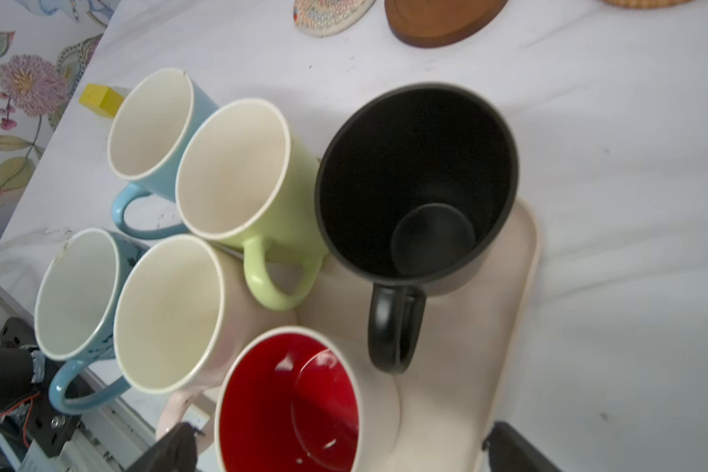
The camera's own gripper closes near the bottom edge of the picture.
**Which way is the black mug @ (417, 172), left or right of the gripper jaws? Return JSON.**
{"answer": "right"}

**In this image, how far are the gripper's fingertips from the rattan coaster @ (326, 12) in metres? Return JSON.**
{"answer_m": 0.373}

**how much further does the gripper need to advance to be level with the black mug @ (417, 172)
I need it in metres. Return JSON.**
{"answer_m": 0.145}

